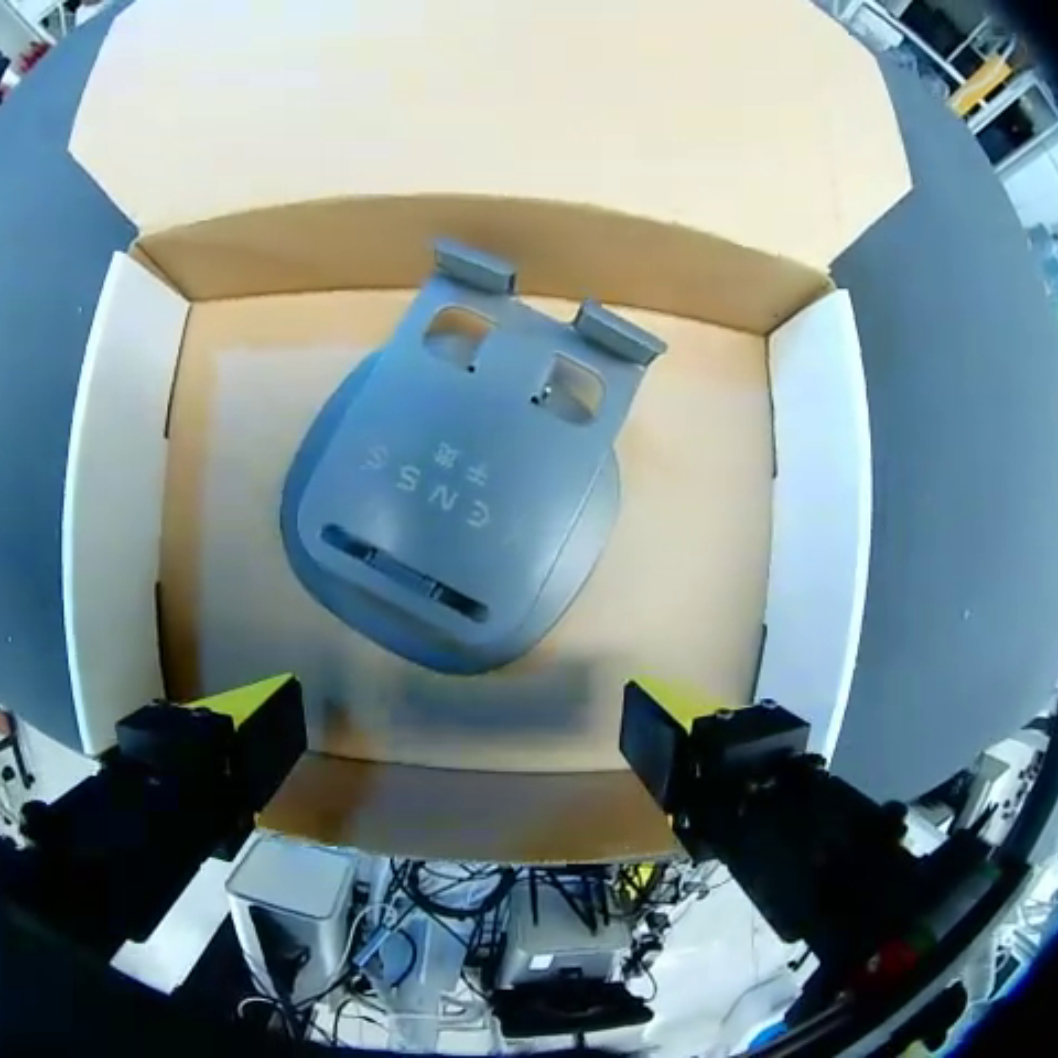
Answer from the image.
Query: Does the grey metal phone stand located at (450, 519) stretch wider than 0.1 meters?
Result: no
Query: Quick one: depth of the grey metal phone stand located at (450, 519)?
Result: The range from the camera to the grey metal phone stand located at (450, 519) is 0.100 meters.
